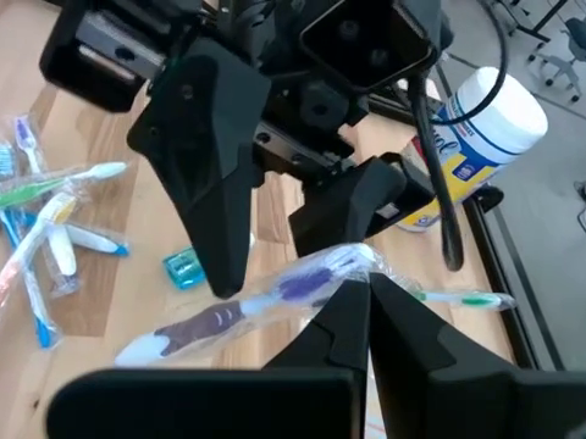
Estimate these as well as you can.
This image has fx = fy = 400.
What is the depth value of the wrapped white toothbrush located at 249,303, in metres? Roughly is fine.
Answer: 0.13 metres.
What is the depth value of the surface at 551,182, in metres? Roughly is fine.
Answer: 2.81 metres.
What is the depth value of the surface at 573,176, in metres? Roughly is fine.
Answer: 3.02 metres.
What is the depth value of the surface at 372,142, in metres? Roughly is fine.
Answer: 0.63 metres.
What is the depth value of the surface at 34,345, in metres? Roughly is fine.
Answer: 0.31 metres.
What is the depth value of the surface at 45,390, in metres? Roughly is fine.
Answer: 0.30 metres.
